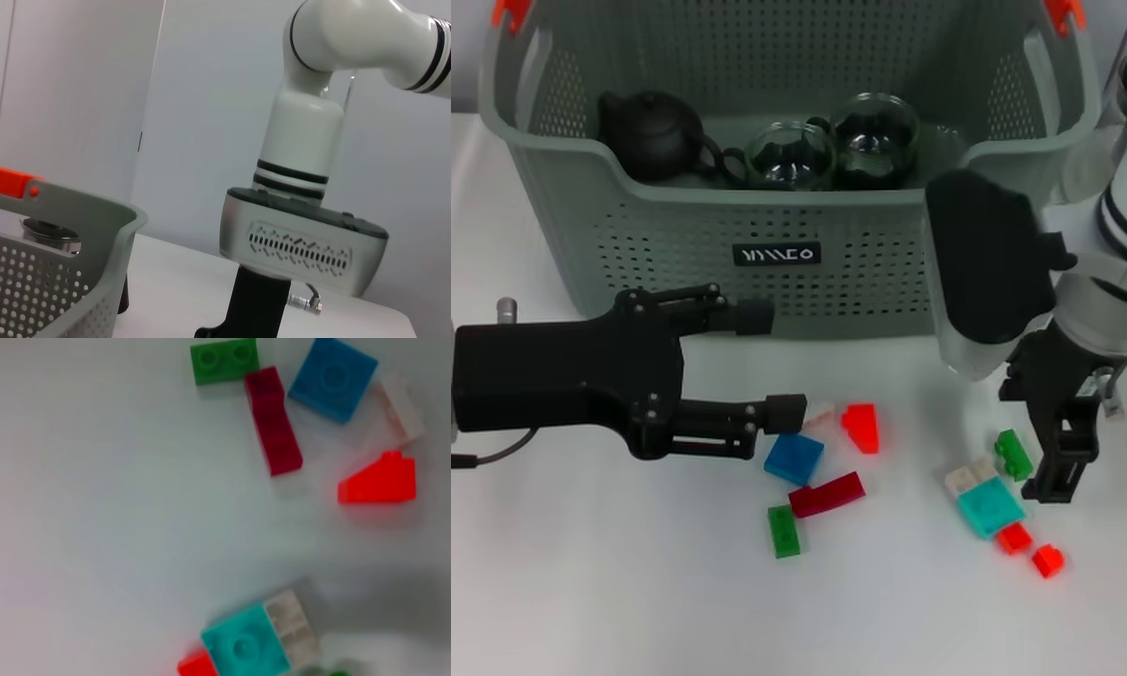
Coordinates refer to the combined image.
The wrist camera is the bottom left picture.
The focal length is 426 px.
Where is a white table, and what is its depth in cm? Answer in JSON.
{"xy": [106, 515], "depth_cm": 20.7}
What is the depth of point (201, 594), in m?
0.206
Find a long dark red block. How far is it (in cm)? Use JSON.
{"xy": [274, 422], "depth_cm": 20.4}
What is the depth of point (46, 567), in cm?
20.4
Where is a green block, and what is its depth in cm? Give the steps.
Pixel: (224, 361)
Endpoints: (192, 366), (258, 356)
Apparent size = √((258 - 192)² + (366 - 356)²) = 67 px
True size ≈ 3.2 cm
Depth = focal length · true size / apparent size = 426 · 3.2 / 67 = 20.3 cm
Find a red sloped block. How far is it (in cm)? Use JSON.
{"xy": [378, 481], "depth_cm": 20.2}
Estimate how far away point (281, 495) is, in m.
0.211
